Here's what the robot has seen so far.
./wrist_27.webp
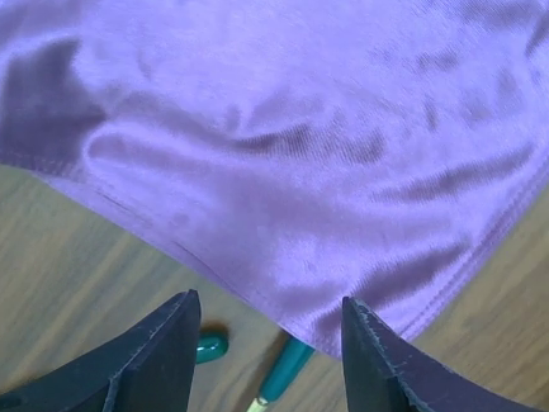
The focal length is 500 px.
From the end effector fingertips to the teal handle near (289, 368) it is 10cm.
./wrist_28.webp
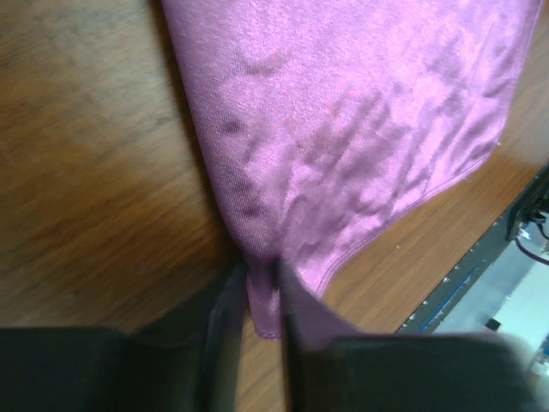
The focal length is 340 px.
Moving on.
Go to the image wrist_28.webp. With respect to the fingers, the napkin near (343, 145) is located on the right.
